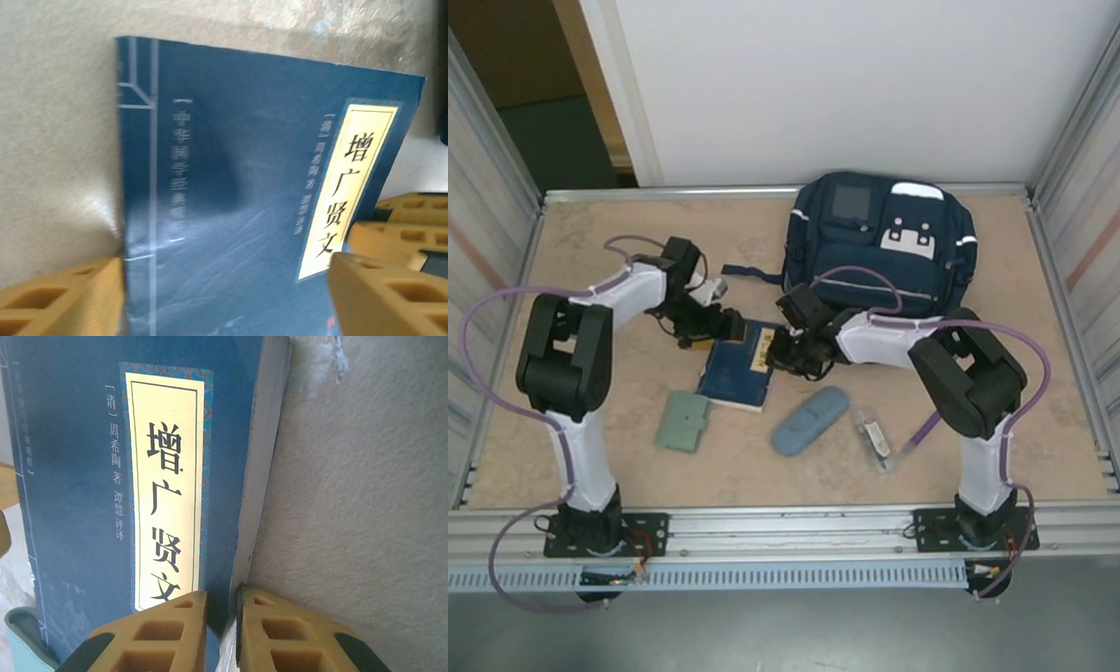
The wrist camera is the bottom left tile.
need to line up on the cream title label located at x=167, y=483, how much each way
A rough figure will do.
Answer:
The offset is 2 cm to the left and 4 cm up.
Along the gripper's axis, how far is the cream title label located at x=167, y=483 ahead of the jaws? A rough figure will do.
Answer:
Around 1 cm forward.
